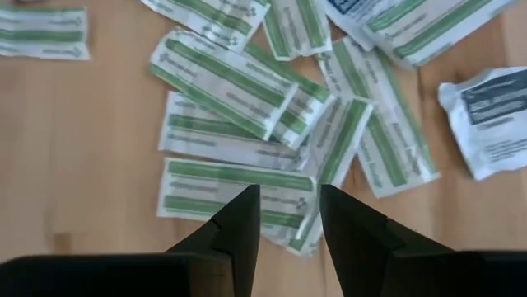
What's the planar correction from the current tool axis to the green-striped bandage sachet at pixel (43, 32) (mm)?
left by 161, up by 66

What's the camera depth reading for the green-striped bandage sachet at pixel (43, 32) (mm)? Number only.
176

